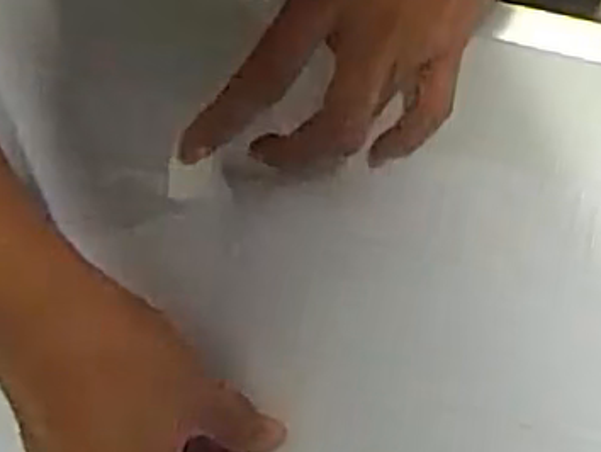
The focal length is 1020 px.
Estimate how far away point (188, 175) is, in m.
0.41
